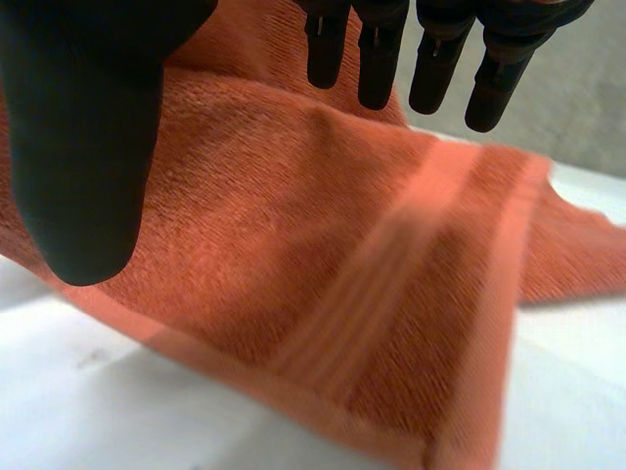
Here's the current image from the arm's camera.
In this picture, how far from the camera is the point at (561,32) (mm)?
560 mm

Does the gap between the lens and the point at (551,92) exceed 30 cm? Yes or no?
yes

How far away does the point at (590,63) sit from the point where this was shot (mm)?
550 mm

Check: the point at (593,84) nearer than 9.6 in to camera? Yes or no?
no

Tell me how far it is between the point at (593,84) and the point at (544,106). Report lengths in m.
0.065 m

